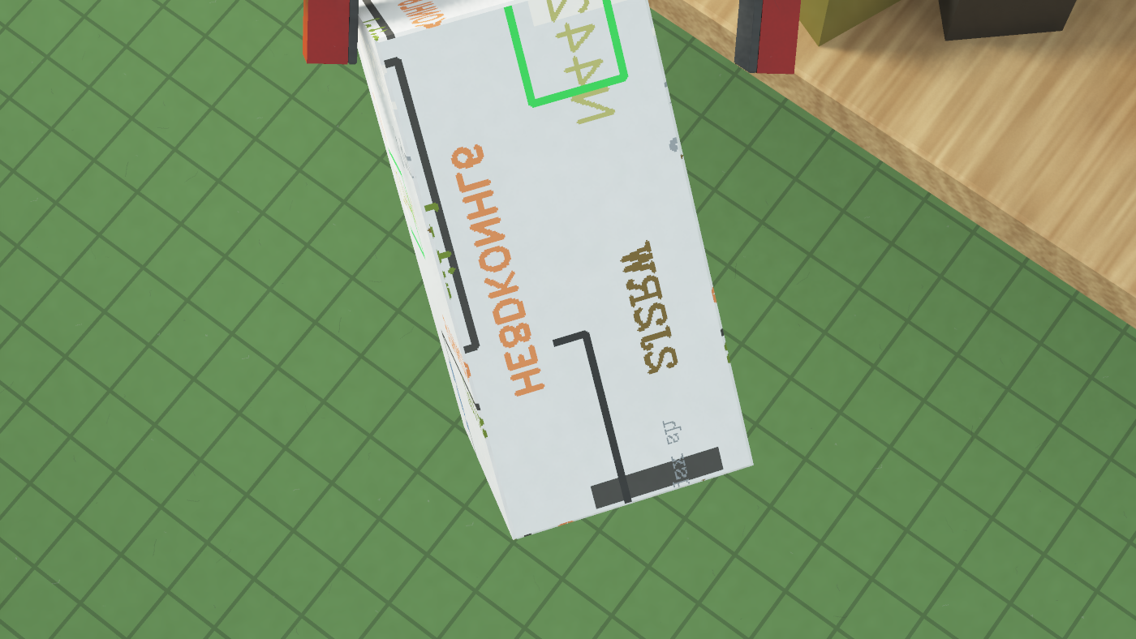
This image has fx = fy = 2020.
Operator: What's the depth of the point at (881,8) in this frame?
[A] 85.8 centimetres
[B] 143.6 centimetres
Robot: [A] 85.8 centimetres
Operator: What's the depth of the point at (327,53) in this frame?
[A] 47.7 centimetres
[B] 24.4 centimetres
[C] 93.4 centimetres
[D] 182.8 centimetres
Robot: [A] 47.7 centimetres
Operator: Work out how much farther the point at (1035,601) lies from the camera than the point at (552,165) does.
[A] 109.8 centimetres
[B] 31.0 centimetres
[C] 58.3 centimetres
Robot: [A] 109.8 centimetres
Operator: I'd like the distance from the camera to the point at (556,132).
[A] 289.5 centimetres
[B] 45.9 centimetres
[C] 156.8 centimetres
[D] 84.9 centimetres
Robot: [B] 45.9 centimetres
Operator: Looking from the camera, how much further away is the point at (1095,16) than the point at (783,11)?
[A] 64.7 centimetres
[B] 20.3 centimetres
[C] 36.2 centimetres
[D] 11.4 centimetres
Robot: [C] 36.2 centimetres
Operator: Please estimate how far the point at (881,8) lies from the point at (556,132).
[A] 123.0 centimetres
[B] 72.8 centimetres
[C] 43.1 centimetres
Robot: [C] 43.1 centimetres
